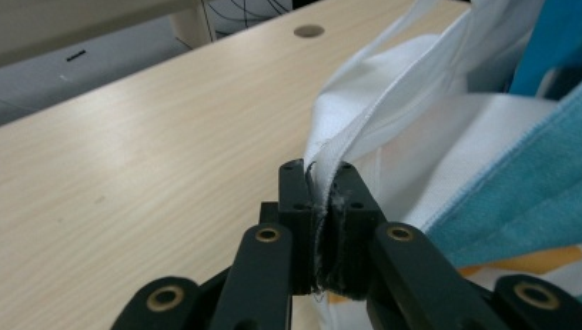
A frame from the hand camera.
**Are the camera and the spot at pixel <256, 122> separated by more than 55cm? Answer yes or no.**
no

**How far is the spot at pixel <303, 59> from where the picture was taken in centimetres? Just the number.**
46.1

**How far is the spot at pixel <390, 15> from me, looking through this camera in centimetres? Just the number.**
56.0

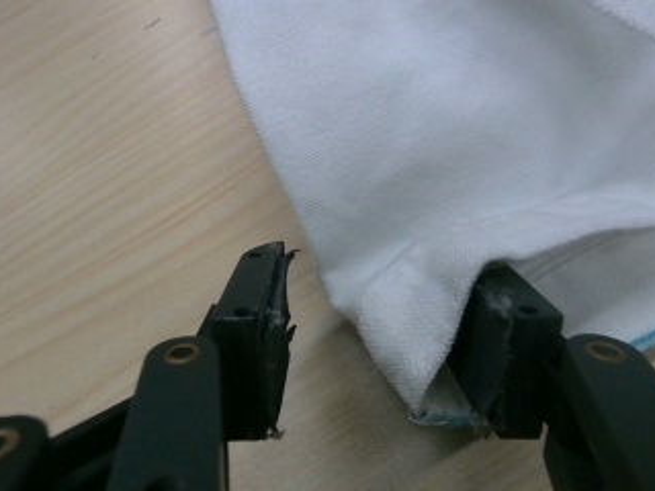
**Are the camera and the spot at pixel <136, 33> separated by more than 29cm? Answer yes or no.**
no

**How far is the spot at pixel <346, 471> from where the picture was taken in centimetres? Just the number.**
10.7

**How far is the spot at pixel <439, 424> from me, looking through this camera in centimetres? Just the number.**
10.4

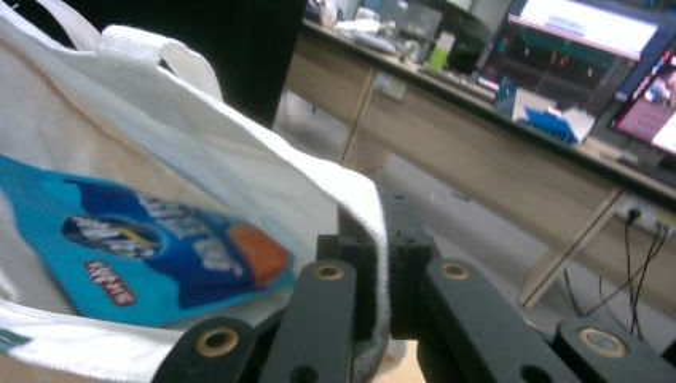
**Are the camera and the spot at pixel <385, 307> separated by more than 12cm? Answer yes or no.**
no

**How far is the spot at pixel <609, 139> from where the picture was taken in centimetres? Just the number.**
168.7

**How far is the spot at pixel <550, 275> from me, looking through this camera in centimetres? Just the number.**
157.0

